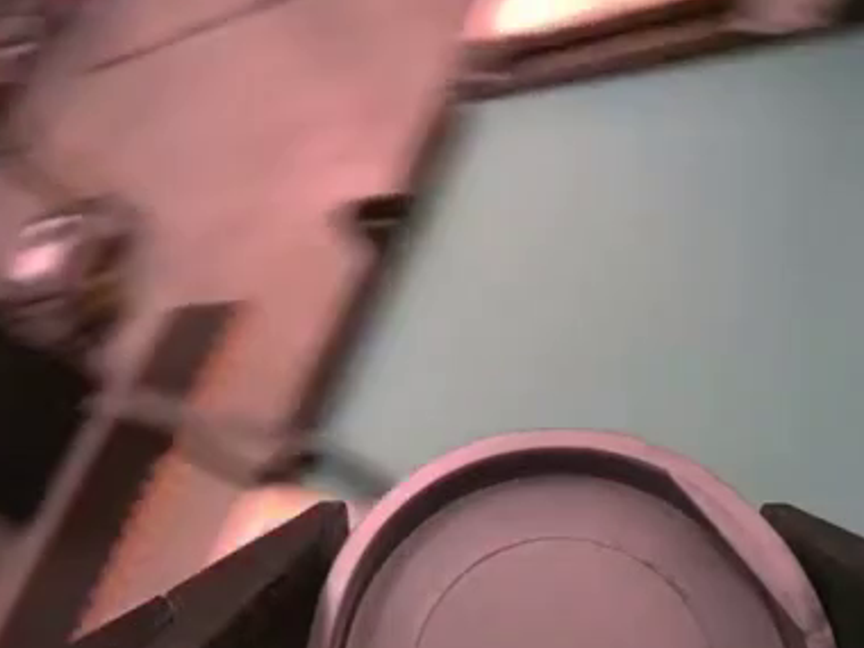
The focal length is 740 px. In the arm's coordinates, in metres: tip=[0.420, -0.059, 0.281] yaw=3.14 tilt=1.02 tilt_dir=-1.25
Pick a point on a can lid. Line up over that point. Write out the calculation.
Can lid: at (576, 646)
Going straight down, the gripper lands at: (556, 536)
Gap right in the picture ≈ 0.006 m
Gap up in the picture ≈ -0.019 m
Picture right, in the arm's axes = (cos(yaw), sin(yaw)) = (cos(3.14), sin(3.14)) = (-1.000, 0.002)
Picture up, in the arm's axes = (-sin(yaw), cos(yaw)) = (-0.002, -1.000)
Move = gap right × picture right + gap up × picture up = 0.006 × (-1.000, 0.002) + (-0.019) × (-0.002, -1.000) = (-0.006, 0.019) m
New position = tip + move = (0.420, -0.059) + (-0.006, 0.019) = (0.414, -0.040) m
Length of the move = √((-0.006)² + 0.019²) = 0.01992 m
Lined up already (within 0.02 m)? 0.01992 < 0.02, so yes
